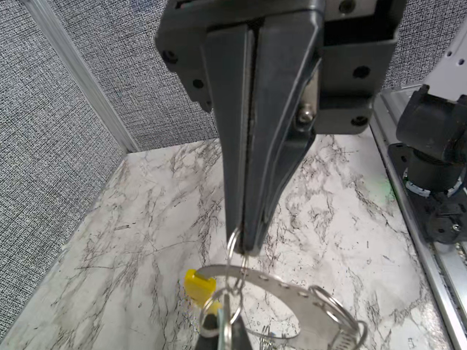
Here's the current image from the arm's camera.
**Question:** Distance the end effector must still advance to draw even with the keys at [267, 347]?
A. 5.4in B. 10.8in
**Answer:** A

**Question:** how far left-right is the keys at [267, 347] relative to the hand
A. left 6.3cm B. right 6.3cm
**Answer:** B

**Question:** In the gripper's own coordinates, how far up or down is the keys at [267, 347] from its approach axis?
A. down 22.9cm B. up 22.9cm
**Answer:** A

